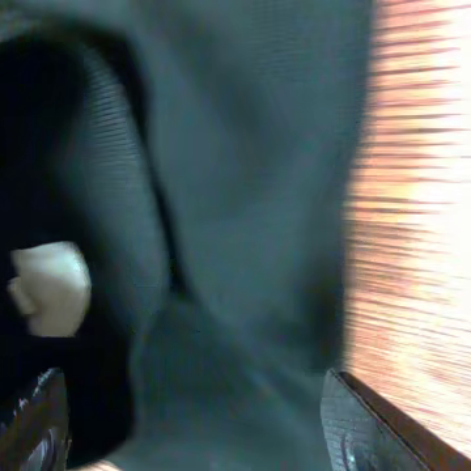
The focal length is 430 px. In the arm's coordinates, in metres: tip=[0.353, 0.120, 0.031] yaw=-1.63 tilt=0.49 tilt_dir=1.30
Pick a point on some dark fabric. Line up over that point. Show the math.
Dark fabric: at (144, 132)
Spot straight below the gripper: (263, 316)
Error right in the picture ~ -0.037 m
Error up in the picture ~ 0.052 m
Picture right, in the arm's axes = (cos(yaw), sin(yaw)) = (cos(-1.63), sin(-1.63)) = (-0.059, -0.998)
Picture up, in the arm's axes = (-sin(yaw), cos(yaw)) = (0.998, -0.059)
Move = error right * picture right + error up * picture up = -0.037 * (-0.059, -0.998) + 0.052 * (0.998, -0.059) = (0.054, 0.034) m
Goal = tip + move = (0.353, 0.120) + (0.054, 0.034) = (0.407, 0.154) m
Distance to move = sqrt(0.054**2 + 0.034**2) = 0.064 m
Already lined up (within 0.02 m)? 0.064 >= 0.02, so no
